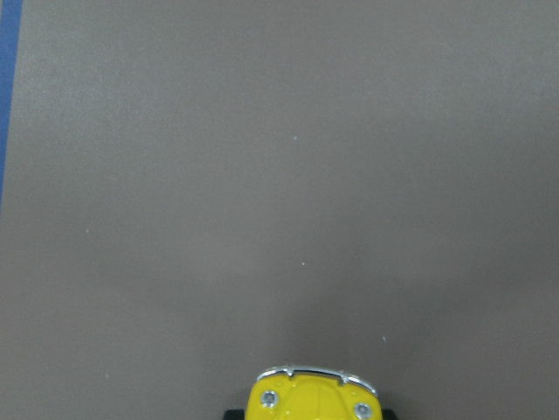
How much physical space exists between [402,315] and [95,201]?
0.151 metres

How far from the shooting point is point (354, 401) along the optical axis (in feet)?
0.453

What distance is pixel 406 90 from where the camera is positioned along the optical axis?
0.637 feet

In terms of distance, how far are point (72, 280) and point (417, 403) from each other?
6.52 inches

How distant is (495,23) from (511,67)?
24 mm

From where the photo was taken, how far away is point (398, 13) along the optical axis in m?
0.199

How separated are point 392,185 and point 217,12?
0.120 m

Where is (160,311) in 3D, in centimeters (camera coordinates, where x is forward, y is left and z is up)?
(18.5, 5.4, -4.6)

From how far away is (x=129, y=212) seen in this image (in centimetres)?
19.0

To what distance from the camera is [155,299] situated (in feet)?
0.609

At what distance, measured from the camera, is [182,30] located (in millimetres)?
199

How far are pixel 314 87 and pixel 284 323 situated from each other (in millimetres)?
111

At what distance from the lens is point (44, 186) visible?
192 millimetres

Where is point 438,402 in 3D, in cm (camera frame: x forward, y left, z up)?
(17.9, -7.1, -8.4)

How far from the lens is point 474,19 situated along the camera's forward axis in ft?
0.649

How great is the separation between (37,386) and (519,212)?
23.4 cm

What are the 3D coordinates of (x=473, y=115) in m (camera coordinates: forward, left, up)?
(0.193, -0.092, 0.046)

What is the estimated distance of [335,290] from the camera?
18.5 cm
